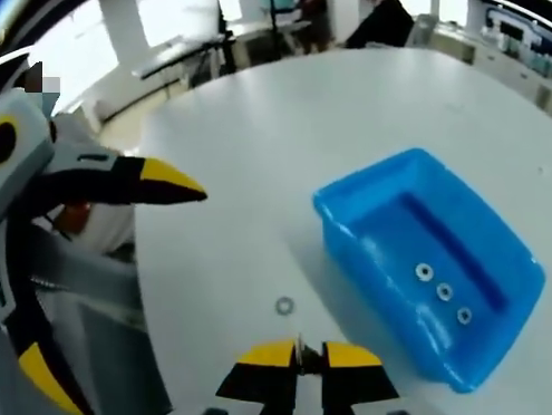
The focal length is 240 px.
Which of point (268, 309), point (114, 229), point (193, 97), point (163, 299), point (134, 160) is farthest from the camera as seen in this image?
point (114, 229)

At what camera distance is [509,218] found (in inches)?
6.79

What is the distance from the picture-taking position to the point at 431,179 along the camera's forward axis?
0.595ft

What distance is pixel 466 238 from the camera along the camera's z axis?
0.158 metres

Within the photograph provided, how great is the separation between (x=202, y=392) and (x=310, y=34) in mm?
2611

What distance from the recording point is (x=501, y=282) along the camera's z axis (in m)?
0.124

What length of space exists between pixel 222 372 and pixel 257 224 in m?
0.137

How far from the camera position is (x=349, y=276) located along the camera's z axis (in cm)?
17.5

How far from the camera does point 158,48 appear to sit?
2.689 meters

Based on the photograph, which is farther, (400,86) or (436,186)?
(400,86)

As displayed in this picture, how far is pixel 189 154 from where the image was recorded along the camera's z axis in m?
0.340

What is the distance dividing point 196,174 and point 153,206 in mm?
72

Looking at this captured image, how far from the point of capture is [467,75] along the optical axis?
0.492 metres

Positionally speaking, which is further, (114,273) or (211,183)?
(211,183)

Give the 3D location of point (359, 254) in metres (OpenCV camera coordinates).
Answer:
(0.052, 0.029, 0.139)

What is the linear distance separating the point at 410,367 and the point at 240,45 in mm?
2877

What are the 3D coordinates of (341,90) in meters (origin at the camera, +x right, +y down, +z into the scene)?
(0.120, -0.230, 0.408)

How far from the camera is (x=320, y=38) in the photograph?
6.584 ft

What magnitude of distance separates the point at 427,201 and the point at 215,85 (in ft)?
1.874

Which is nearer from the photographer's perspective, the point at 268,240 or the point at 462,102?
the point at 268,240

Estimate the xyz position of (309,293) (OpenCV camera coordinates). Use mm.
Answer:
(25, 68, 174)

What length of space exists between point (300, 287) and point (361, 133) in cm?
23.1

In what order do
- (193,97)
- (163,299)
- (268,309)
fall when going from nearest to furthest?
(268,309), (163,299), (193,97)
